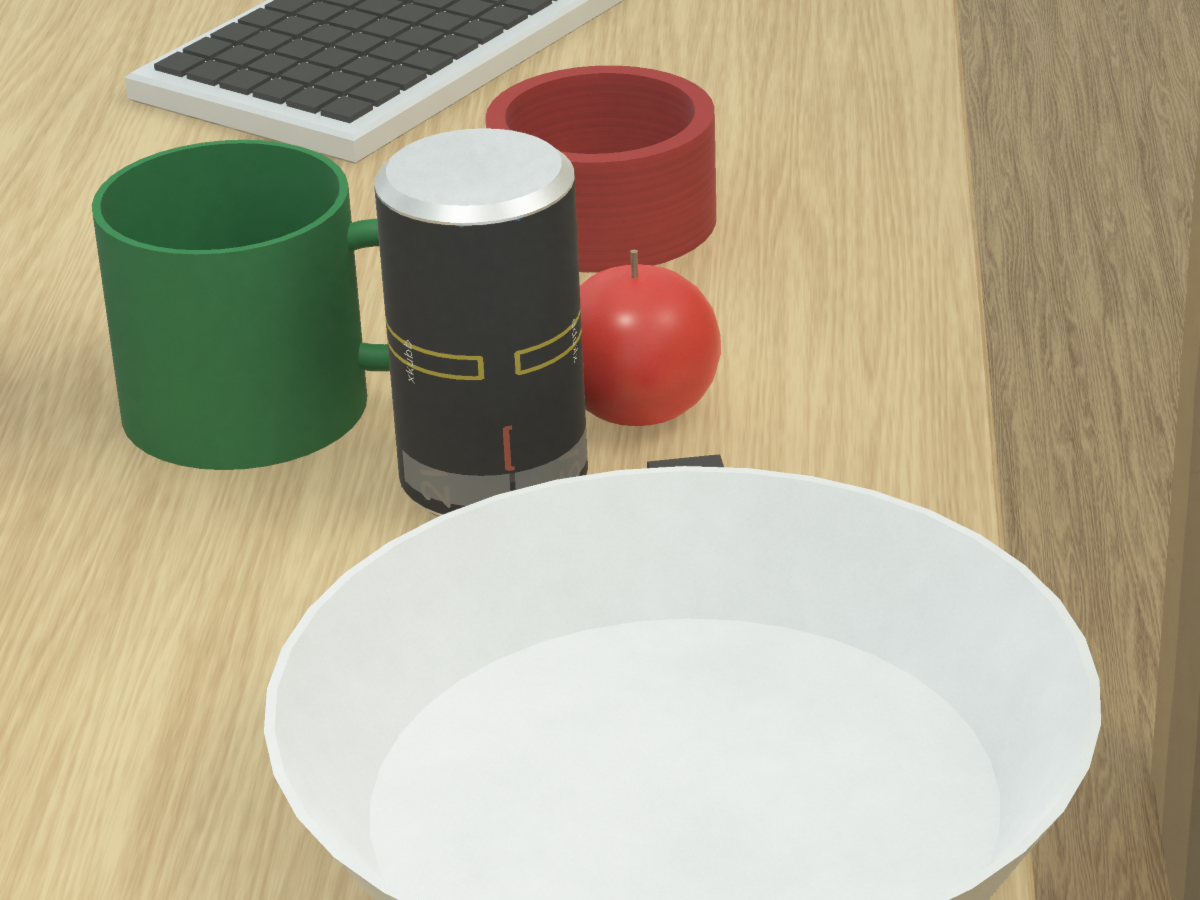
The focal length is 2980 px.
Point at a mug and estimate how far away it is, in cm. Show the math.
Location: (237, 315)
Opposite edges: (223, 140), (269, 465)
Size in pixels = √((269 − 223)² + (465 − 140)²) = 328 px
Actual size ≈ 12.4 cm
Distance = focal length × actual size ÷ size in pixels = 2980 × 12.4 ÷ 328 = 112.7 cm
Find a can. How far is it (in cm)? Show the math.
Location: (482, 315)
Opposite edges: (386, 328), (580, 312)
Size in pixels = √((580 − 386)² + (328 − 312)²) = 195 px
Actual size ≈ 6.5 cm
Distance = focal length × actual size ÷ size in pixels = 2980 × 6.5 ÷ 195 = 99.3 cm
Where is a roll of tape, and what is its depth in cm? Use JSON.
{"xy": [632, 185], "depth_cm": 115.7}
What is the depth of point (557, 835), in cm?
86.9
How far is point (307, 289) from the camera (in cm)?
103.5
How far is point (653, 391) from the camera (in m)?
1.044
